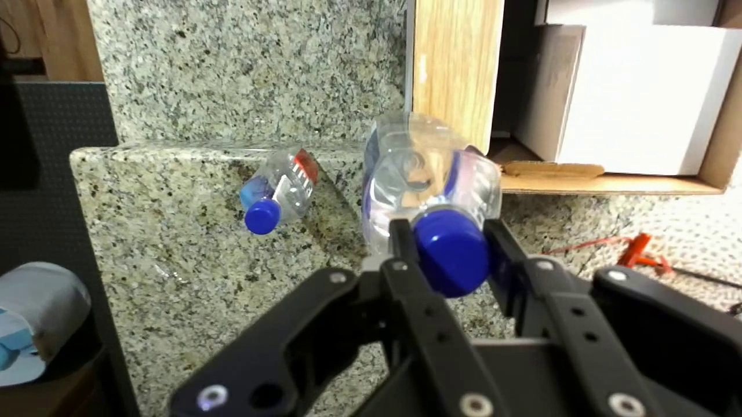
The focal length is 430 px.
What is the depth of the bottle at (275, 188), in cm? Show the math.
Real size ≈ 6.8 cm
Opposite edges: (256, 171), (304, 214)
Size in pixels = √((304 − 256)² + (214 − 171)²) = 64 px
Depth = focal length × real size / size in pixels = 430 × 6.8 / 64 = 45.7 cm
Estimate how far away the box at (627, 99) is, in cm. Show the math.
Real size ≈ 14.4 cm
Opposite edges: (624, 173), (631, 26)
Size in pixels = √((631 − 624)² + (173 − 26)²) = 147 px
Depth = focal length × real size / size in pixels = 430 × 14.4 / 147 = 42.1 cm
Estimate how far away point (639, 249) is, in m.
0.593
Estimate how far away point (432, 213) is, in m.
0.163
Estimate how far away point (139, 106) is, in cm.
65.3
